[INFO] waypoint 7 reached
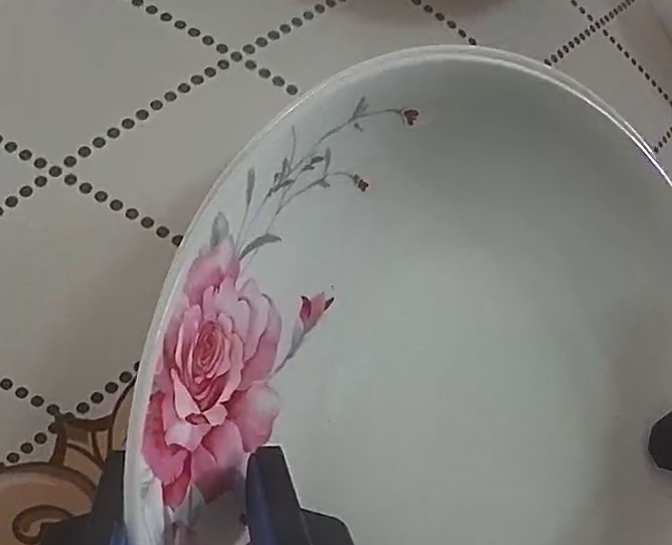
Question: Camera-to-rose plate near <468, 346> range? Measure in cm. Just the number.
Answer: 17.2

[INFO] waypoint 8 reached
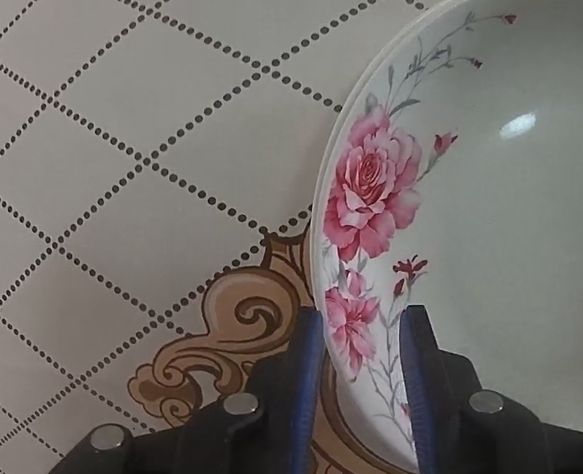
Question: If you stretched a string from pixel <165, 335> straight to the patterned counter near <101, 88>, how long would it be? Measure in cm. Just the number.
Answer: 11.3

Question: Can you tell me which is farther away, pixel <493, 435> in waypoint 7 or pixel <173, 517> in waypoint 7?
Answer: pixel <493, 435> in waypoint 7

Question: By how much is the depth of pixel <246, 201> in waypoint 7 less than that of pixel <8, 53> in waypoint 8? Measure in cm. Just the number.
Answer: 5.5

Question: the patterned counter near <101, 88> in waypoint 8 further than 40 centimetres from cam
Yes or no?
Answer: no

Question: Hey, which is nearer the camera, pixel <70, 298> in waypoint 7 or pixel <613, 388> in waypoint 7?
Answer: pixel <70, 298> in waypoint 7

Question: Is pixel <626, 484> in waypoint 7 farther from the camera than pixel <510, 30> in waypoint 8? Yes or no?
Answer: yes

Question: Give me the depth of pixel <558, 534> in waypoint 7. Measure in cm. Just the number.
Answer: 17.9

